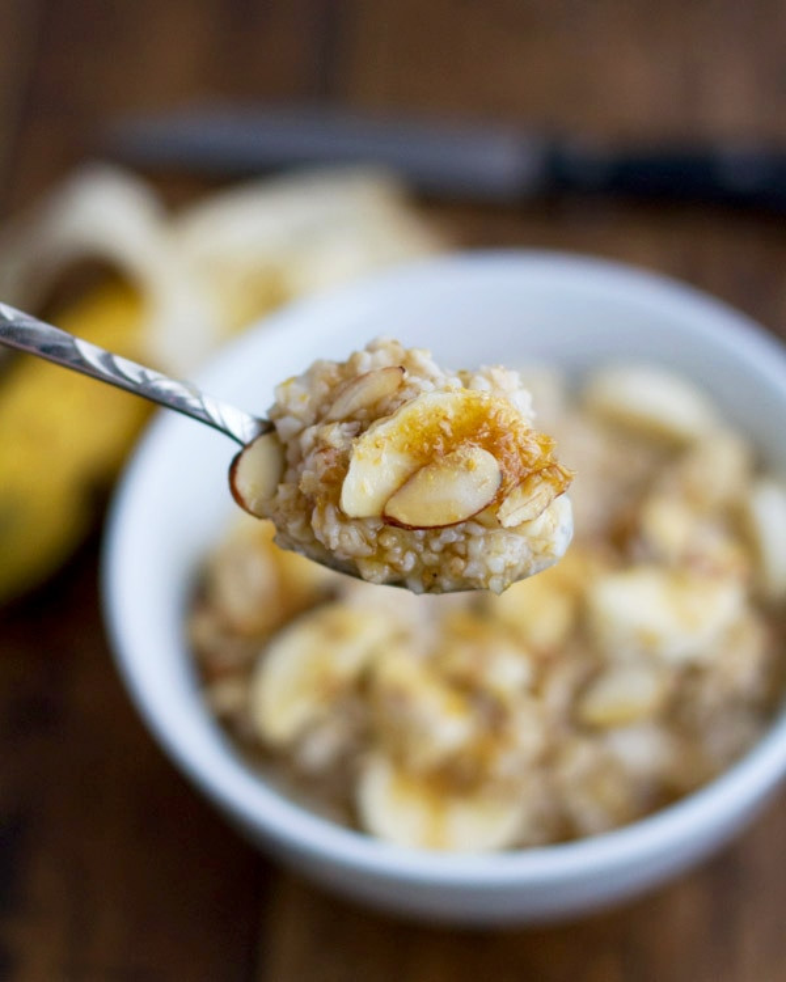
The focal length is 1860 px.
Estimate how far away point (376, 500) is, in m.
0.270
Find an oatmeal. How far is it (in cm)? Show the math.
Position in the image: (410, 473)
Edge pixels: (256, 441), (570, 509)
Apparent size = √((570 − 256)² + (509 − 441)²) = 321 px
True size ≈ 4.8 cm
Depth = focal length × true size / apparent size = 1860 × 4.8 / 321 = 27.8 cm
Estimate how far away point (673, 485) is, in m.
0.379
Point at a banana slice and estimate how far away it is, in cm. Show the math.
Position in the image: (438, 441)
Edge pixels: (349, 468), (527, 420)
Apparent size = √((527 − 349)² + (468 − 420)²) = 184 px
True size ≈ 2.7 cm
Depth = focal length × true size / apparent size = 1860 × 2.7 / 184 = 27.3 cm
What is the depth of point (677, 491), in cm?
37.7
